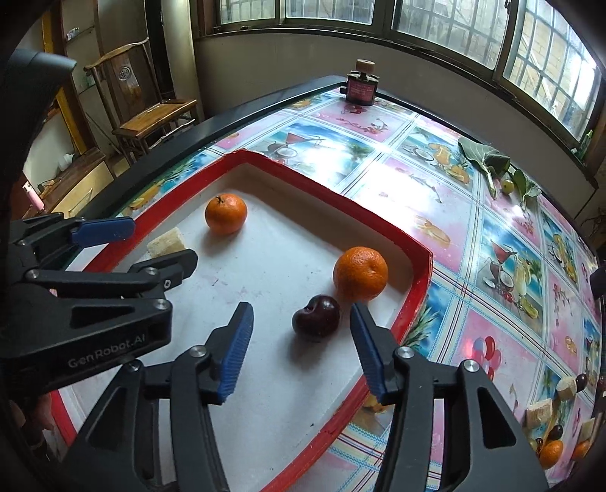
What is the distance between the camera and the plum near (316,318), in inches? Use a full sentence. The plum near (316,318) is at a depth of 5.2 inches.
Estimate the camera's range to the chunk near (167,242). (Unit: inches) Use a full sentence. Looking through the camera, the chunk near (167,242) is about 6.0 inches away.
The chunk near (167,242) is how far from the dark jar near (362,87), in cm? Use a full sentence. The distance from the dark jar near (362,87) to the chunk near (167,242) is 41.1 centimetres.
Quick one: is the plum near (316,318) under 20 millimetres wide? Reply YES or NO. NO
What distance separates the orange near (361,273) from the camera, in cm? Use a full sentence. The estimated depth of the orange near (361,273) from the camera is 13.8 centimetres.
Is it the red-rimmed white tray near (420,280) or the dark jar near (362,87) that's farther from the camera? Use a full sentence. Comparing how far the red-rimmed white tray near (420,280) and the dark jar near (362,87) are from the camera, the farther is the dark jar.
